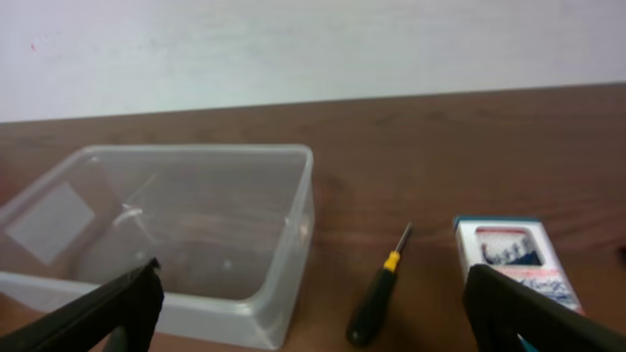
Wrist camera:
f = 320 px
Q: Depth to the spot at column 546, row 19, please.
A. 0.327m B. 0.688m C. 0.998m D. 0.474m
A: D.
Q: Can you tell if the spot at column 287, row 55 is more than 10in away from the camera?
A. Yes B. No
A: A.
